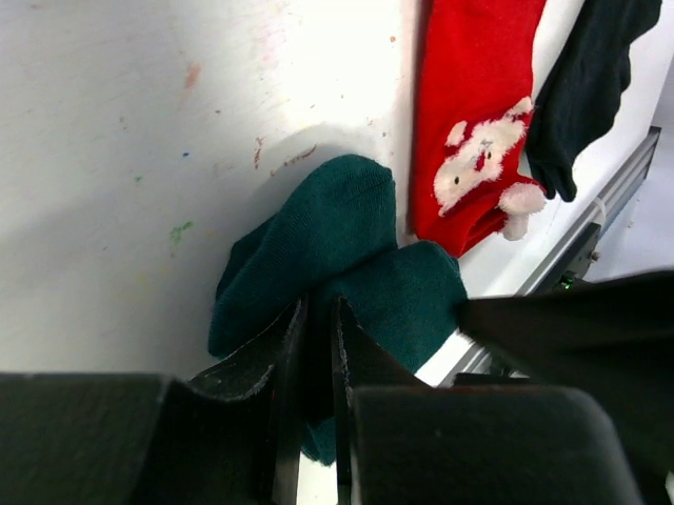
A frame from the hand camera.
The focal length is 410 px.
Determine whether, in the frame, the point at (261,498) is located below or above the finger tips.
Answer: The point at (261,498) appears below the finger tips in the frame.
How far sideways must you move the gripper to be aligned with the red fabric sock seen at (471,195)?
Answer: Should be 7.0 centimeters to the right.
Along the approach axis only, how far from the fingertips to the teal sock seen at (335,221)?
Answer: Roughly 1.8 centimeters ahead of the tips.
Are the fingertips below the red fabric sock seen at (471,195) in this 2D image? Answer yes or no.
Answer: Yes.
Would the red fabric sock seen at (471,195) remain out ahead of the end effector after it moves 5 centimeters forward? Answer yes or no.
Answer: Yes
